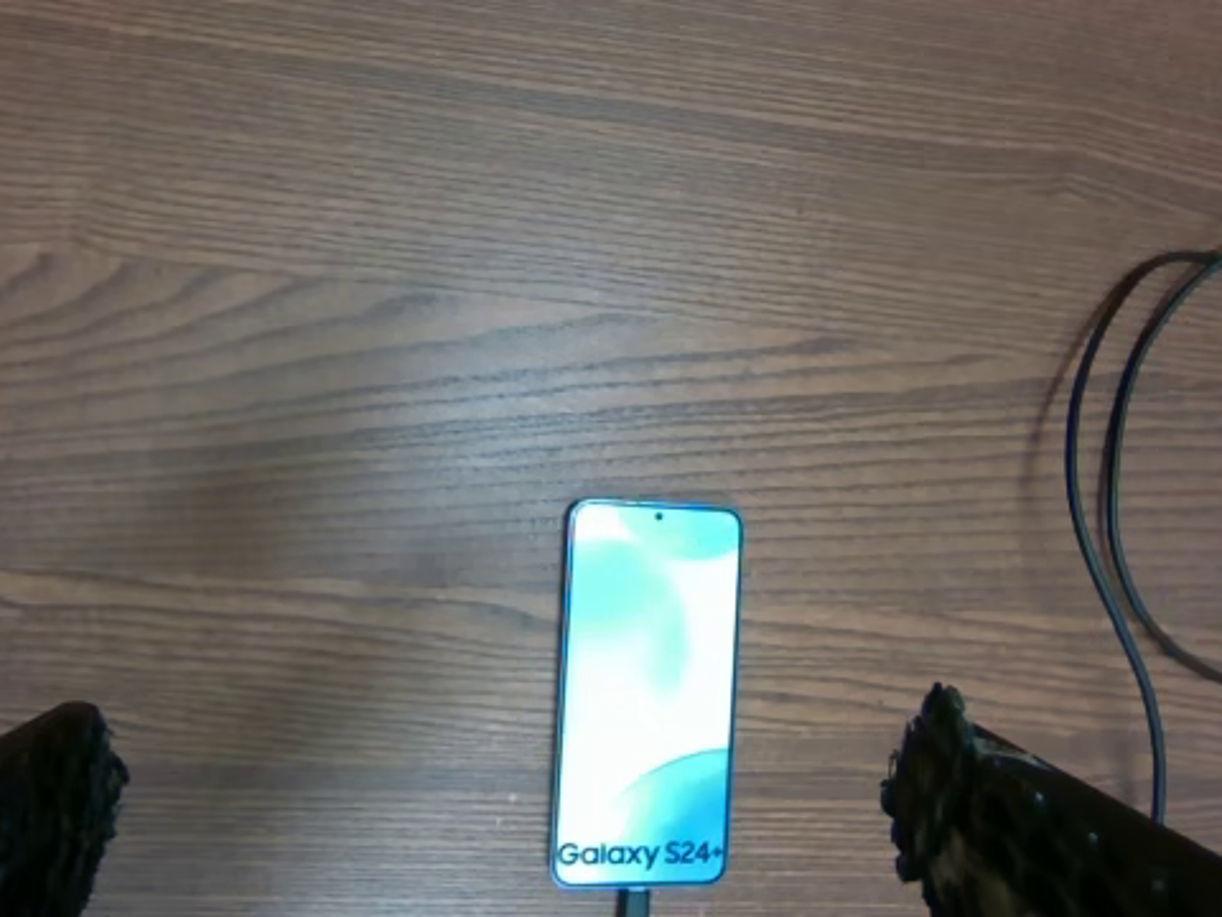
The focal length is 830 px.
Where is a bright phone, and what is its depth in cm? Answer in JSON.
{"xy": [655, 551], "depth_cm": 34.4}
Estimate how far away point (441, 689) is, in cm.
33.6
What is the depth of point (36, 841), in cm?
8.2
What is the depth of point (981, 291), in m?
0.38
